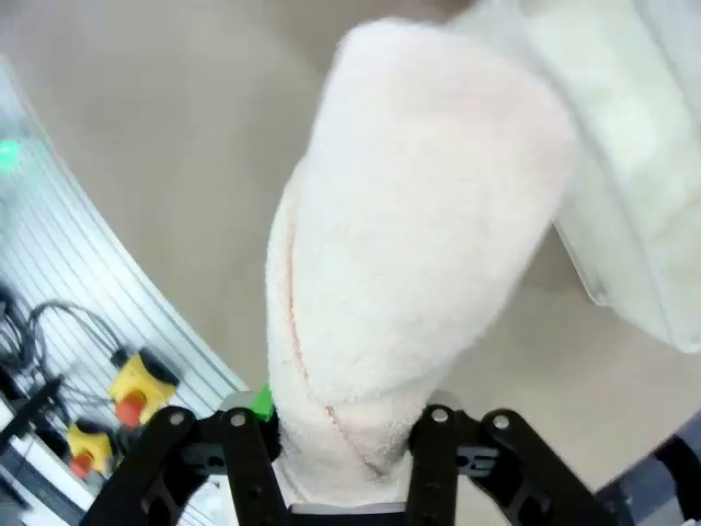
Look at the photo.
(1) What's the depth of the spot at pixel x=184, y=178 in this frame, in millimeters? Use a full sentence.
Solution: Relative to the camera, the spot at pixel x=184, y=178 sits at a depth of 302 mm.
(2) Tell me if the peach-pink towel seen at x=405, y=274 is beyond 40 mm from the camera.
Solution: yes
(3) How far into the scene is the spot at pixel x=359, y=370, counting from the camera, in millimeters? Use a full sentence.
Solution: The spot at pixel x=359, y=370 appears at a camera distance of 88 mm.
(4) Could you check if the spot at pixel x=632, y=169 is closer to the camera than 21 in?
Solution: yes
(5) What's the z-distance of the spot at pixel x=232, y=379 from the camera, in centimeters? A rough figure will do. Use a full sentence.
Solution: The spot at pixel x=232, y=379 sits 53 cm from the camera.
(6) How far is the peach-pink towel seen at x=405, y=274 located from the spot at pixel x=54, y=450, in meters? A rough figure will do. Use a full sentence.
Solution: The Euclidean distance from the peach-pink towel seen at x=405, y=274 to the spot at pixel x=54, y=450 measures 0.83 m.
